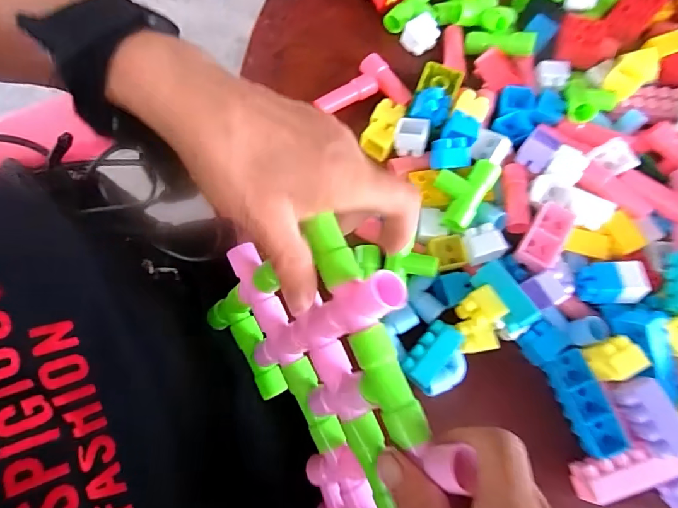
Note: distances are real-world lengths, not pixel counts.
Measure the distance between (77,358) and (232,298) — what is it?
125mm

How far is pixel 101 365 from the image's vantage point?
20.6 cm

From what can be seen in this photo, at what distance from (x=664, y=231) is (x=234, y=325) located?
33.1cm

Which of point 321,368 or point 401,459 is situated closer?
point 401,459

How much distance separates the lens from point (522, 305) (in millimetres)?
310

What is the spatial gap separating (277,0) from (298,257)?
32.7 centimetres

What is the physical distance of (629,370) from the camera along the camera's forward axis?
30.0 centimetres

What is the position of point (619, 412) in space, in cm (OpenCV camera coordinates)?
(19.2, 10.9, 31.6)

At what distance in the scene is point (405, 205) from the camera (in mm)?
222

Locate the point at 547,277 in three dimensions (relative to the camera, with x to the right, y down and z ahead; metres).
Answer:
(0.143, 0.016, 0.315)

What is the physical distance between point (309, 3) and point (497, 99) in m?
0.20

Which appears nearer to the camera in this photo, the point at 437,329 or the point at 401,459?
the point at 401,459

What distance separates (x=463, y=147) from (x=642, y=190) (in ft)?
0.45

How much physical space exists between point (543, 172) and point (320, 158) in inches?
8.79

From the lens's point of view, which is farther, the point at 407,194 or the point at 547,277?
the point at 547,277

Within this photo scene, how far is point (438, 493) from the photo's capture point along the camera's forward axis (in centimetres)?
18.8

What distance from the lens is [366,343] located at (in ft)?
0.70

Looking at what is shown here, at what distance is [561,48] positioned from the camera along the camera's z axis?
38.8cm

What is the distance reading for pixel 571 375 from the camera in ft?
1.10

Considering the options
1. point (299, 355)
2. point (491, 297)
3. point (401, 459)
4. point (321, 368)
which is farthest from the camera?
point (491, 297)

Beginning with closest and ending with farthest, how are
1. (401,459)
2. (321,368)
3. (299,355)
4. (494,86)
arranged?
(401,459), (321,368), (299,355), (494,86)

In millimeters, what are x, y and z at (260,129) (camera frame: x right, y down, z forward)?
(-35, -55, 194)

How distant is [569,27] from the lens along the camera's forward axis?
38.7 cm
